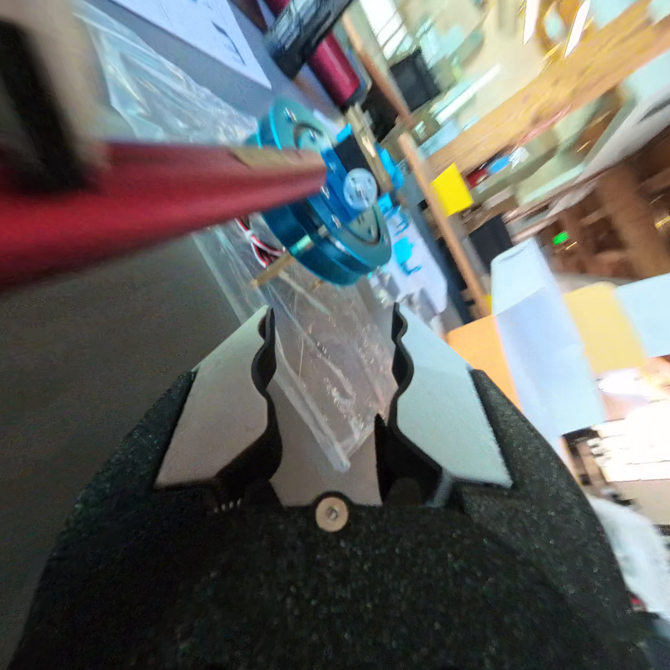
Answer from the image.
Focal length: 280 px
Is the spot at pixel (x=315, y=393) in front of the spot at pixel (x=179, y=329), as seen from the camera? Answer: no
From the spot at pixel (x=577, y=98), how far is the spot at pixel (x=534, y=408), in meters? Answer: About 2.505 meters, straight-line.
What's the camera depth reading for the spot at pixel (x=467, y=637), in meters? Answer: The depth is 0.038 meters.
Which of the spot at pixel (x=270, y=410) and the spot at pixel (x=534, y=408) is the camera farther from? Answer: The spot at pixel (x=534, y=408) is farther.
